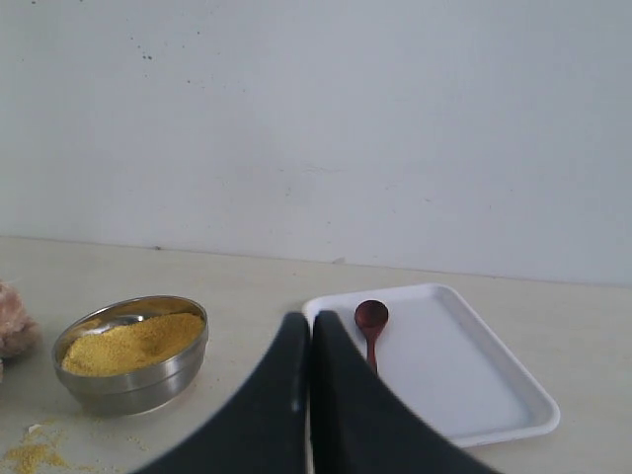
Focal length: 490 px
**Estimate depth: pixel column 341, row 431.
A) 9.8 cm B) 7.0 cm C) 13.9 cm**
B

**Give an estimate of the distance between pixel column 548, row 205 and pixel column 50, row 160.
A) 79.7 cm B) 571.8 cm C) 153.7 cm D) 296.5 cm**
A

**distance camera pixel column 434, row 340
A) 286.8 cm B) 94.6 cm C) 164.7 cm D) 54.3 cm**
D

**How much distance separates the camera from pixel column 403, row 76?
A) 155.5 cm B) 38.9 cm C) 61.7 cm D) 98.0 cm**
C

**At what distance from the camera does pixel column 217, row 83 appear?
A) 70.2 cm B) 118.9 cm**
A

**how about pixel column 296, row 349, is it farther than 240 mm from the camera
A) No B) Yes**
A

